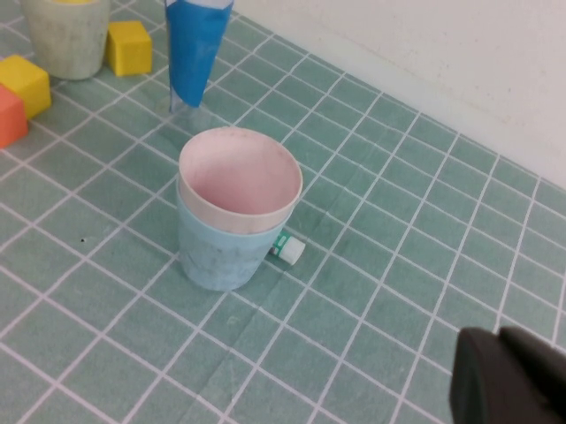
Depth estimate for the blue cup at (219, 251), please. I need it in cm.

35.1 cm

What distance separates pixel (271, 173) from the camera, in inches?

14.8 in

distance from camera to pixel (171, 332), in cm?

37.5 cm

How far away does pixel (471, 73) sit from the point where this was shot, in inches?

22.8 in

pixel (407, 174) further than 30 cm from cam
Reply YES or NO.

YES

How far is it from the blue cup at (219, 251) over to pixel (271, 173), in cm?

6.8 cm

